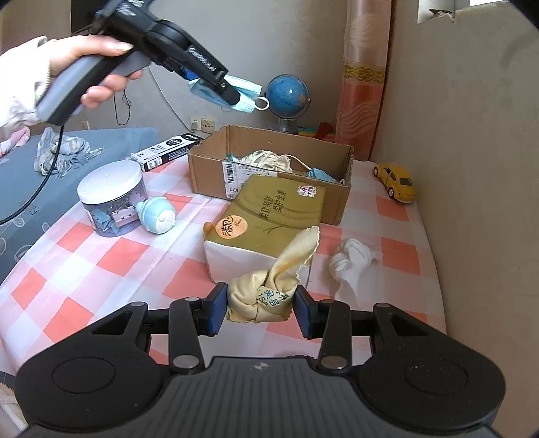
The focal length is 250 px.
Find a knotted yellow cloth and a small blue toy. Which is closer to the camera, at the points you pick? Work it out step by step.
Knotted yellow cloth: pixel (270, 290), depth ≈ 12.9 cm
Small blue toy: pixel (158, 216), depth ≈ 28.5 cm
Compare the depths: 12.9 < 28.5
Closer: knotted yellow cloth
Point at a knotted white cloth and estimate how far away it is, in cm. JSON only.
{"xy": [352, 263], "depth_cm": 23.7}
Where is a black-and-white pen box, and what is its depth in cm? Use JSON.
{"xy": [168, 152], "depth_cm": 46.7}
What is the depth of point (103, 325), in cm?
6.9
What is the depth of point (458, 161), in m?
0.254
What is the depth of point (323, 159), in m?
0.404
